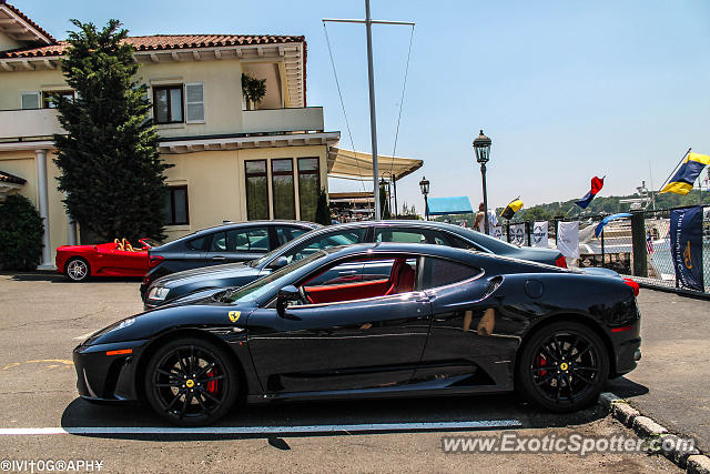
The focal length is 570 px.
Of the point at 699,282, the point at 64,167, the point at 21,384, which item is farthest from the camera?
the point at 64,167

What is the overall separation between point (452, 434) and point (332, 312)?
1.21m

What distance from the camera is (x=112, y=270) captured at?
48.2 feet

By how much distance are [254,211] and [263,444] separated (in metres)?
16.0

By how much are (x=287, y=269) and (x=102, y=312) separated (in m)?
6.32

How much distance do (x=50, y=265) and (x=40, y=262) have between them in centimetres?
34

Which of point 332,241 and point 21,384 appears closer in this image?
point 21,384

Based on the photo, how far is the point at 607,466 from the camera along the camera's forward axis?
3475 millimetres

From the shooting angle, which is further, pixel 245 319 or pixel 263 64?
pixel 263 64

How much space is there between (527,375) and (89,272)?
1325 cm

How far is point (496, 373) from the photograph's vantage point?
4.28m

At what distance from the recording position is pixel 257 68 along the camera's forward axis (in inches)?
831

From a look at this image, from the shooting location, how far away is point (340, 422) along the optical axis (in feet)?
14.1

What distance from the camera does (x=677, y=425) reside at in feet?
12.6

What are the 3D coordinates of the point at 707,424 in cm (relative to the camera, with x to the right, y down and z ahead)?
(235, 125, 381)

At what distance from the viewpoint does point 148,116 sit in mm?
19000

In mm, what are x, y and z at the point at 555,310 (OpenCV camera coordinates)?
(1521, 556, 4340)

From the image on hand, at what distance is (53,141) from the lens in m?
18.0

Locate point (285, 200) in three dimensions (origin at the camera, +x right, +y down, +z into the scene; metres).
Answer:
(-2.35, -1.24, 19.38)

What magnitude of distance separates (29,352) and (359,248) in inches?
185

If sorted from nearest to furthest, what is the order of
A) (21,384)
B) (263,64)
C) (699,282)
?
(21,384)
(699,282)
(263,64)

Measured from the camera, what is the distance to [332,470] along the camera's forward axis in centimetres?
348

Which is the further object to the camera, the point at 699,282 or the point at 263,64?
the point at 263,64
